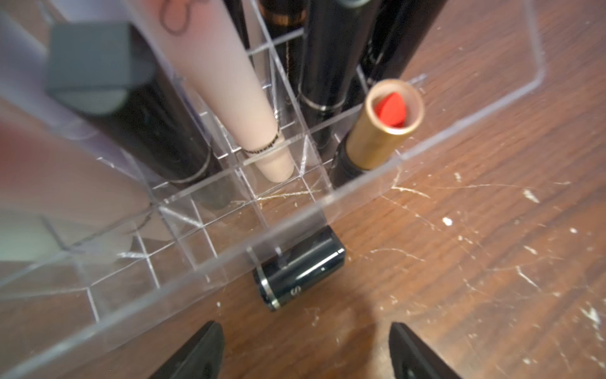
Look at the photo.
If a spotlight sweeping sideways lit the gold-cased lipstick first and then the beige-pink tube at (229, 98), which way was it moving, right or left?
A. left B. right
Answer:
A
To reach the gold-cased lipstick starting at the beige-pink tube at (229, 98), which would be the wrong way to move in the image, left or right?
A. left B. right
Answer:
A
